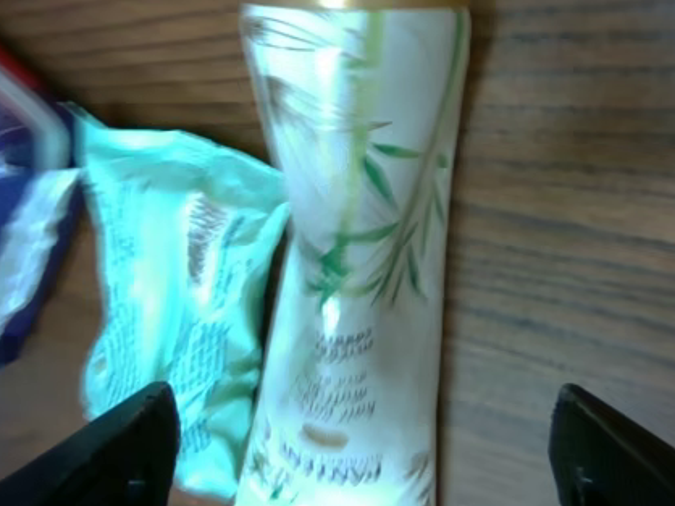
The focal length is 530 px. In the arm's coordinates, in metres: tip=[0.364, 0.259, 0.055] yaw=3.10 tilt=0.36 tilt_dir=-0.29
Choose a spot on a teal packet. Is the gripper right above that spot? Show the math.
Teal packet: at (184, 199)
Going straight down, the gripper lands at: (416, 315)
Gap right in the picture ≈ -0.069 m
Gap up in the picture ≈ 0.021 m
Picture right, in the arm's axes = (cos(yaw), sin(yaw)) = (cos(3.10), sin(3.10)) = (-0.999, 0.042)
Picture up, in the arm's axes = (-sin(yaw), cos(yaw)) = (-0.042, -0.999)
Move = gap right × picture right + gap up × picture up = -0.069 × (-0.999, 0.042) + 0.021 × (-0.042, -0.999) = (0.068, -0.024) m
New position = tip + move = (0.364, 0.259) + (0.068, -0.024) = (0.432, 0.235) m
Distance to move = √(0.068² + (-0.024)²) = 0.072 m
Lined up (within 0.02 m)? 0.072 ≥ 0.02, so no
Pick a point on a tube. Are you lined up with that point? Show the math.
Tube: at (354, 21)
Going straight down, the gripper lands at: (416, 315)
Gap right in the picture ≈ -0.010 m
Gap up in the picture ≈ 0.068 m
Picture right, in the arm's axes = (cos(yaw), sin(yaw)) = (cos(3.10), sin(3.10)) = (-0.999, 0.042)
Picture up, in the arm's axes = (-sin(yaw), cos(yaw)) = (-0.042, -0.999)
Move = gap right × picture right + gap up × picture up = -0.010 × (-0.999, 0.042) + 0.068 × (-0.042, -0.999) = (0.007, -0.068) m
New position = tip + move = (0.364, 0.259) + (0.007, -0.068) = (0.371, 0.191) m
Distance to move = √(0.007² + (-0.068)²) = 0.068 m
Lined up (within 0.02 m)? 0.068 ≥ 0.02, so no
